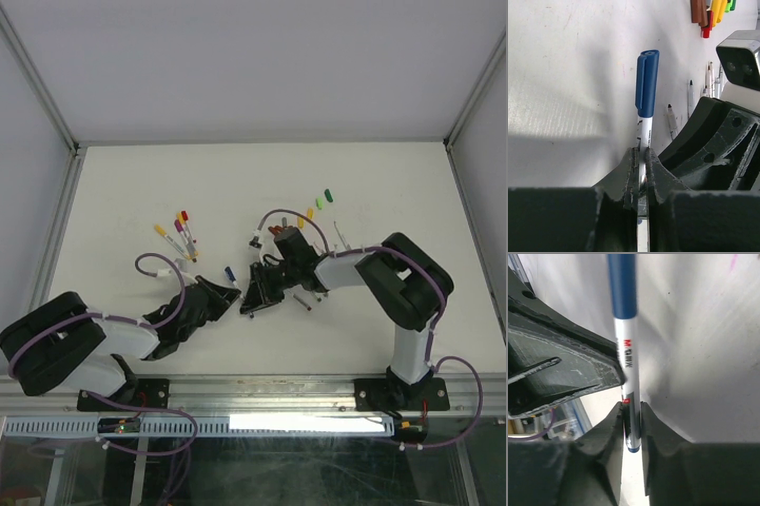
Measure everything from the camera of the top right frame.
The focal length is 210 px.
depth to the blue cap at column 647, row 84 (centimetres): 12
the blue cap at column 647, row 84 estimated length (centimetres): 4
